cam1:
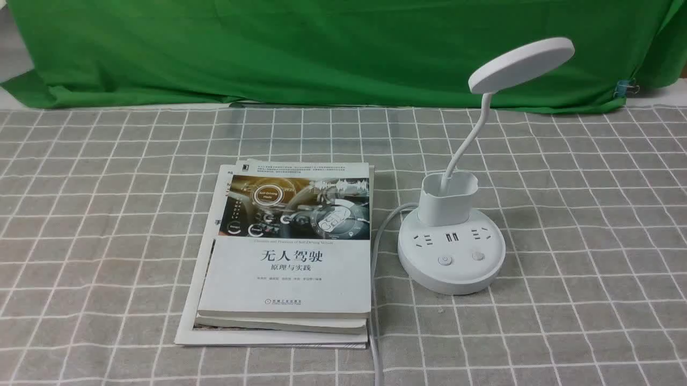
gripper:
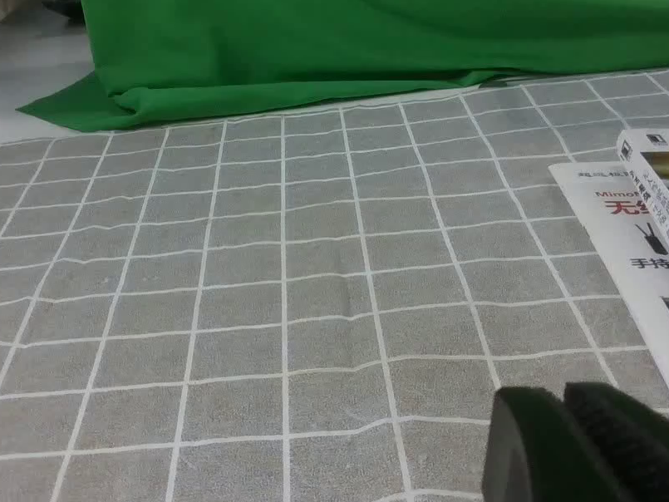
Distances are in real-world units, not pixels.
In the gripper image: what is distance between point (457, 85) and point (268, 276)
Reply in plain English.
roughly 0.275 m

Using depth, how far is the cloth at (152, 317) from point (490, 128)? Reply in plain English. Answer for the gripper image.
Estimated: 0.281 m.

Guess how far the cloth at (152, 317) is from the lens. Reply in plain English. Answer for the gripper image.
Estimated at 0.401 m.

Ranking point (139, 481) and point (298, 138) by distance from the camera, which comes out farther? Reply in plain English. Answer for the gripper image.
Point (298, 138), it's more distant.

